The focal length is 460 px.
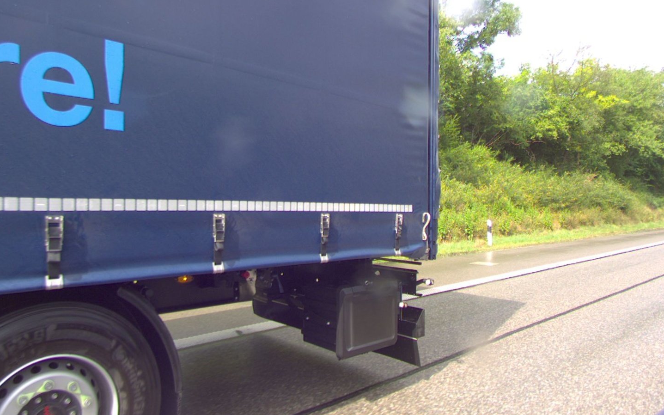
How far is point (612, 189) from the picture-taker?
126 feet

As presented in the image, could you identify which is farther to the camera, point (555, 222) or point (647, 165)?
point (647, 165)

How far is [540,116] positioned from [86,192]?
38.4 metres

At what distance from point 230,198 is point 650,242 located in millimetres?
22360

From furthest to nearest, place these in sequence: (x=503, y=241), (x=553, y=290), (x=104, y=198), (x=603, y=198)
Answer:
(x=603, y=198), (x=503, y=241), (x=553, y=290), (x=104, y=198)

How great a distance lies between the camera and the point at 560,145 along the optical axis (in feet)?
143

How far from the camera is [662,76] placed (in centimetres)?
4947

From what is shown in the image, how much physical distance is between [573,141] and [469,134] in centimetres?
1263

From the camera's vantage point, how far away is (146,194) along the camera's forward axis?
200 cm

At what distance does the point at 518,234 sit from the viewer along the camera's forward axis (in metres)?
23.4

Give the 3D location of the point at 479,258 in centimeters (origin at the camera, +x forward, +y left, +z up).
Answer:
(1344, -410, -137)

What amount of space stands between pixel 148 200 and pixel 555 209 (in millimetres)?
32633

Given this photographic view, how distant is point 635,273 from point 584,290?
10.6 feet

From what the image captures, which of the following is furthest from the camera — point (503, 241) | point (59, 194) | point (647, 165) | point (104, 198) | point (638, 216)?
point (647, 165)

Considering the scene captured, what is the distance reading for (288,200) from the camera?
2.62m

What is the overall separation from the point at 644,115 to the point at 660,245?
40.5 metres

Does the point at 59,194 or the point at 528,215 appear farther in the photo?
the point at 528,215

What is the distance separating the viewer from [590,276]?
1022 centimetres

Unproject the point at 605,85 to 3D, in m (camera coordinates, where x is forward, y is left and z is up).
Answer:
(41.90, -23.19, 10.10)

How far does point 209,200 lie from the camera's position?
226 cm

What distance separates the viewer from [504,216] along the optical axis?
80.2 ft

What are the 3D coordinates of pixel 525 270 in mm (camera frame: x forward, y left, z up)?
(11015, -4377, -1381)

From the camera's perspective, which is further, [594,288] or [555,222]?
[555,222]
